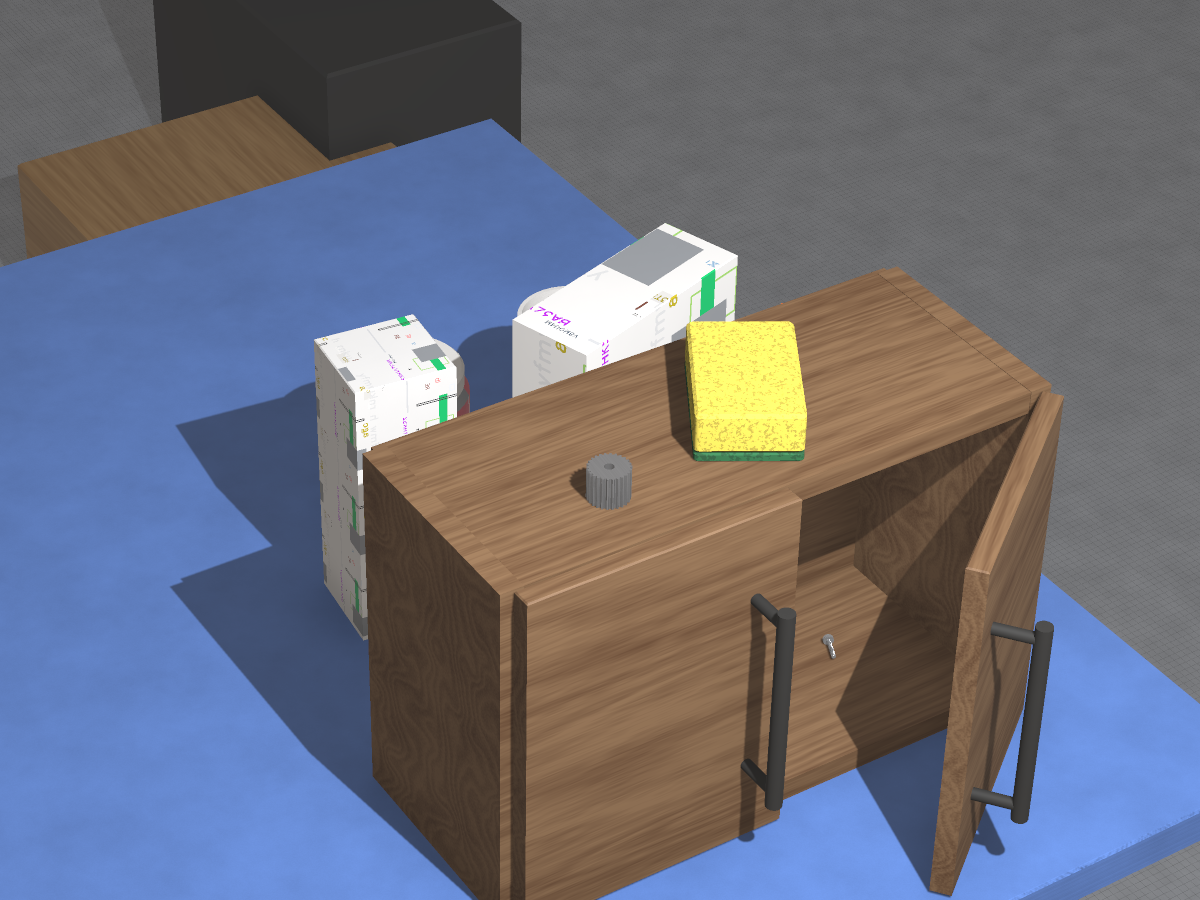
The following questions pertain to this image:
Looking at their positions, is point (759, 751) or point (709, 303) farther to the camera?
point (709, 303)

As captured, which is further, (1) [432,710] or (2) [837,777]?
(2) [837,777]

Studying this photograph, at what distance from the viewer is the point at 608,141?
4.27m

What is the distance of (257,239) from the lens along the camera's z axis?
8.088 feet

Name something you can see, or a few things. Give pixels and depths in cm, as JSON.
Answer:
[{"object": "sponge", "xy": [745, 391], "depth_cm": 180.9}]

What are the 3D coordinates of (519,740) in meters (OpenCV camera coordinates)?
(-0.046, 0.166, 1.764)

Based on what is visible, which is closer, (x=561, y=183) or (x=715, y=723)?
(x=715, y=723)

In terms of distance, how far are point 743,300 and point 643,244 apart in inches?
75.53

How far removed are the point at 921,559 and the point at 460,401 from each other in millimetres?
334

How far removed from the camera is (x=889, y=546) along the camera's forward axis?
6.778 ft

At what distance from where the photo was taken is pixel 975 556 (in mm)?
1740

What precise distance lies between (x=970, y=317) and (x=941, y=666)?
193.9 centimetres

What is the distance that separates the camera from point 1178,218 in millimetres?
4131

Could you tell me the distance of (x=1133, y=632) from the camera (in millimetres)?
3422

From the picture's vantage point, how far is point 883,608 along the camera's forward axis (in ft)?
6.81

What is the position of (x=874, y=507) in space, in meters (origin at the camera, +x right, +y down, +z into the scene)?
(0.183, 0.038, 2.067)

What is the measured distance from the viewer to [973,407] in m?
1.86

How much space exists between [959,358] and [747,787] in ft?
0.96
